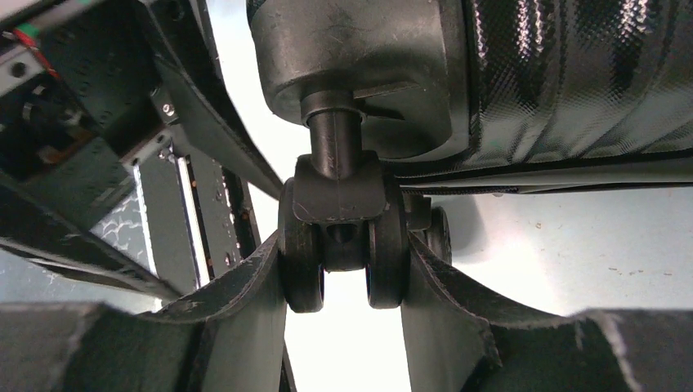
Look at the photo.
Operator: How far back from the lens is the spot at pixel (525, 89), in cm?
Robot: ~10.1 centimetres
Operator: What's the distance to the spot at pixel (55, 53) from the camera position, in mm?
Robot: ~129 millimetres
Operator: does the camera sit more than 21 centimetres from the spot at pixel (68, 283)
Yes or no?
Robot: yes
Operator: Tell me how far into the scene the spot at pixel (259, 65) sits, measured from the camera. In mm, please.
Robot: ~115 millimetres
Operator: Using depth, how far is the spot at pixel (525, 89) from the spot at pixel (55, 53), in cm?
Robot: ~16.3 centimetres
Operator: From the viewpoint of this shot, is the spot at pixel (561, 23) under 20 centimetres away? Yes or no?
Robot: yes
